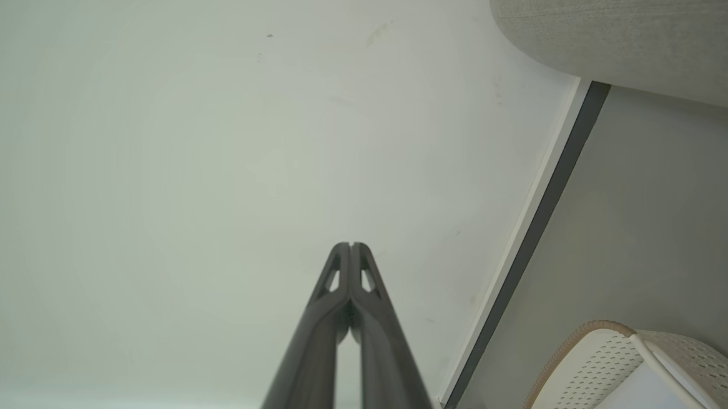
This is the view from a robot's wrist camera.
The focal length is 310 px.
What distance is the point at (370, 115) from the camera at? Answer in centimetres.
about 54.8 cm
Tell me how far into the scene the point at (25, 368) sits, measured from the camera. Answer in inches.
about 29.2 in
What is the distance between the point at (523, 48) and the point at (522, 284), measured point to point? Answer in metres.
about 0.573 m
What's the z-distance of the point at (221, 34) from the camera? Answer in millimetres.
about 473 mm
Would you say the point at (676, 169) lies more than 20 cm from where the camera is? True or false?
true
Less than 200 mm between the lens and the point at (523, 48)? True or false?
false
